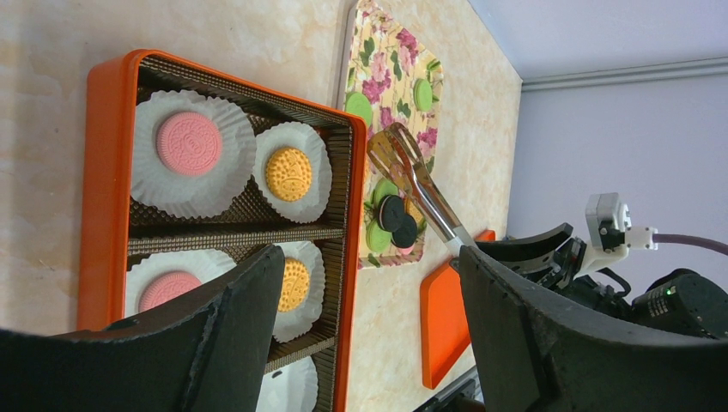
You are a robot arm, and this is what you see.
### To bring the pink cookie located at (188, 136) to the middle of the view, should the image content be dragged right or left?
right

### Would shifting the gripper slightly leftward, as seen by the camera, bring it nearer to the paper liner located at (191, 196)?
yes

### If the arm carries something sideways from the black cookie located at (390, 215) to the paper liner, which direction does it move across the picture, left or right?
left

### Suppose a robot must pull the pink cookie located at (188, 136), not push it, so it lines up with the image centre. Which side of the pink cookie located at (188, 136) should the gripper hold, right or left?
right

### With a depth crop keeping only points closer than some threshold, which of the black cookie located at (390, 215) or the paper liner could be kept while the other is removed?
the paper liner

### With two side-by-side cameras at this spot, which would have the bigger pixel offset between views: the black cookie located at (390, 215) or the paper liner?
the paper liner

